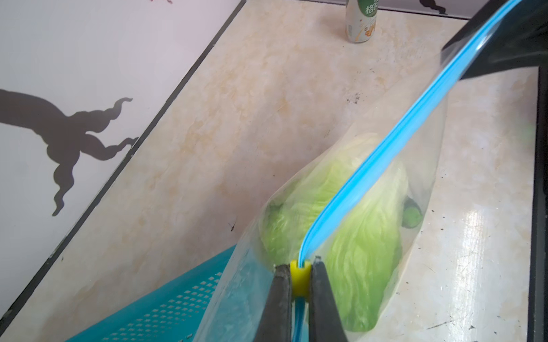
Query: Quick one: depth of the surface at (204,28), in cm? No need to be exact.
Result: 62 cm
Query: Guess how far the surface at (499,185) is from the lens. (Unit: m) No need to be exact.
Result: 0.32 m
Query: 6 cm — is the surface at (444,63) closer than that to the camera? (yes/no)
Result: no
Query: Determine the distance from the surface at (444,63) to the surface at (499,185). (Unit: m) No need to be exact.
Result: 0.35 m
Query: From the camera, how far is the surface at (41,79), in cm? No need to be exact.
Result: 41 cm
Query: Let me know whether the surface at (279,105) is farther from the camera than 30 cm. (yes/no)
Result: yes
